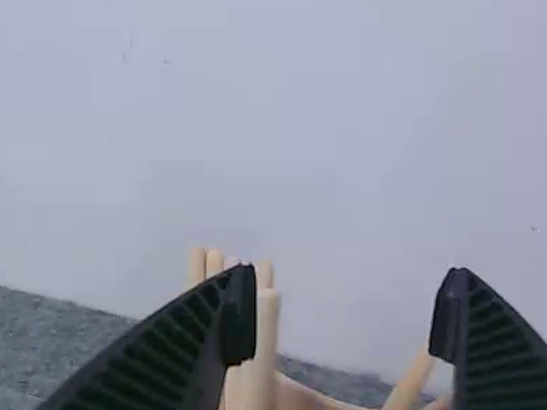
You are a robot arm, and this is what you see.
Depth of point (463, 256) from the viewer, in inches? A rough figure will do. 15 inches
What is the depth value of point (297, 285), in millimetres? 410 millimetres
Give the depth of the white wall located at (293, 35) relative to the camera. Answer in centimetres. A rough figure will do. 34 centimetres
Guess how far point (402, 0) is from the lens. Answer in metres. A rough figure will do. 0.32 metres
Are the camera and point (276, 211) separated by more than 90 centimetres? Nope
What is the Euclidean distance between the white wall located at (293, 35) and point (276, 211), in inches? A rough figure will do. 4 inches
